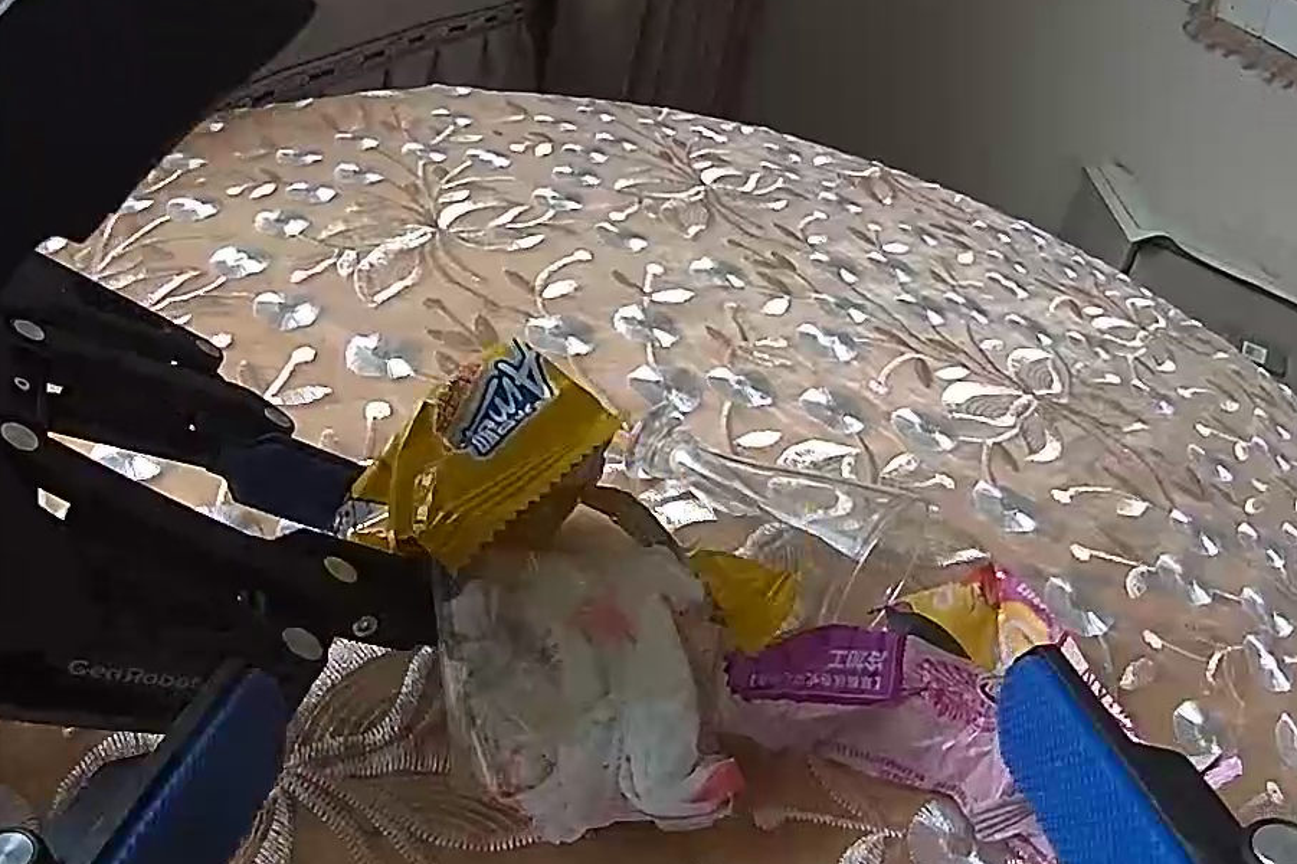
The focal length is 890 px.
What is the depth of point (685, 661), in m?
0.161
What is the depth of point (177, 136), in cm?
8.5
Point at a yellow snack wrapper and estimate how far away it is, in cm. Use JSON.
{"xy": [503, 447], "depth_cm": 16.9}
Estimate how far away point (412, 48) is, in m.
0.689
